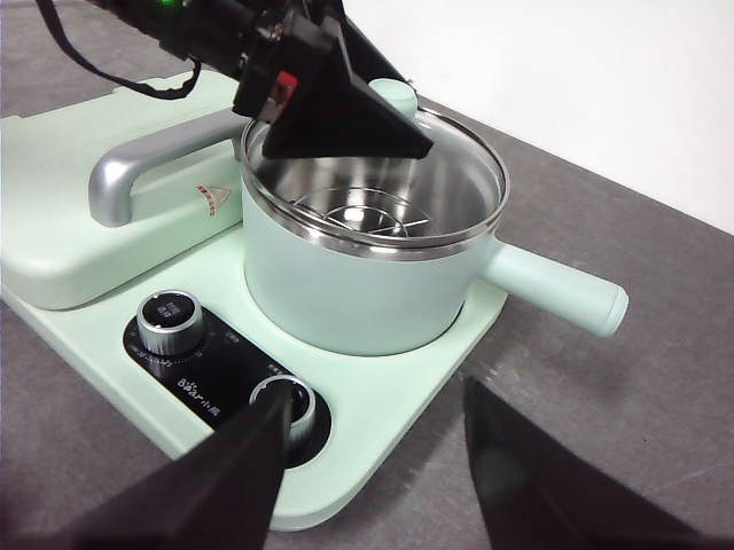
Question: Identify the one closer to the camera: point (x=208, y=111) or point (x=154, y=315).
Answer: Point (x=154, y=315)

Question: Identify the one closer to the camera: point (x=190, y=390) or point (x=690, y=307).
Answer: Point (x=190, y=390)

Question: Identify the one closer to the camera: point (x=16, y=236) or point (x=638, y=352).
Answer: Point (x=16, y=236)

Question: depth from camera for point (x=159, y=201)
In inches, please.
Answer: 12.8 in

